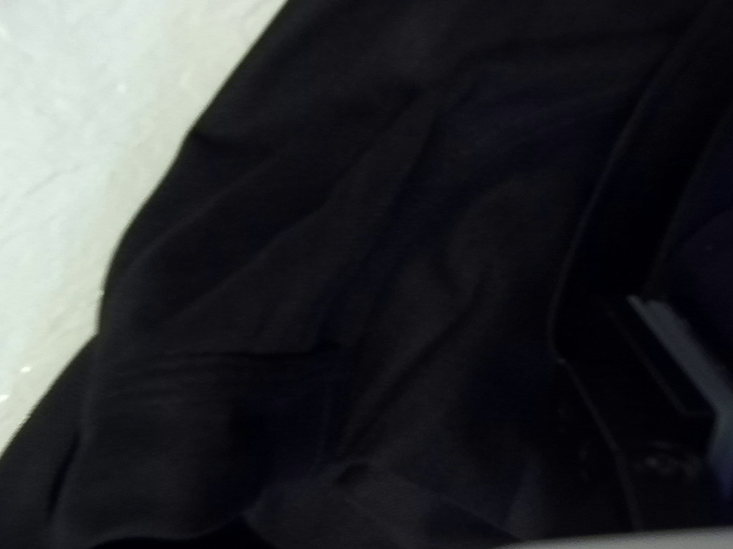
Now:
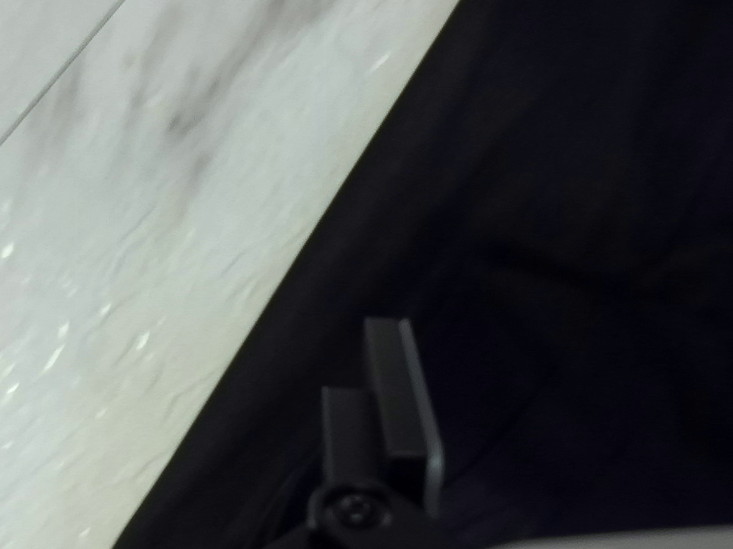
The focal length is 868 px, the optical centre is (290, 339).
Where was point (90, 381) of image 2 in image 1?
out of view
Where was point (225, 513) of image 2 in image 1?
[343, 64]
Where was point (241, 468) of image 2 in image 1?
[365, 18]
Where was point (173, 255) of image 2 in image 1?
out of view
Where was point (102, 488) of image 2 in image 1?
[221, 22]
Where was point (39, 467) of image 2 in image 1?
out of view
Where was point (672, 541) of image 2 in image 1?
on the gripper
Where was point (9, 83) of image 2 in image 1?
out of view
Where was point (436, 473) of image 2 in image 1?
on the gripper
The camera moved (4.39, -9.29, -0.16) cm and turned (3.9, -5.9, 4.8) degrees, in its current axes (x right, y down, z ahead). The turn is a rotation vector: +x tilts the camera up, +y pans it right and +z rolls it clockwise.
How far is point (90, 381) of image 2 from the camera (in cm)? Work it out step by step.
Same point in image 1: out of view, so can't triangulate
Estimated depth ≈ 19.7 cm
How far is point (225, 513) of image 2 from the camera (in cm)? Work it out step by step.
Same point in image 1: (343, 64)
Lens distortion: small
Corrected for the turn = (343, 64) rotated by (-3.9, 5.9, -4.8) degrees = (411, 118)
Shift in y = 118 - 513 = -395 px
Pixels from centre = 118 - 339 = -221 px
Depth = (focal length * move down - pixels from centre * move ahead) / shift = (868 * (-9.29) - (-221) * (-0.16)) / (-395) = (-8063.72 - 35.36) / (-395) = -8099.08 / (-395) = 20.5 cm
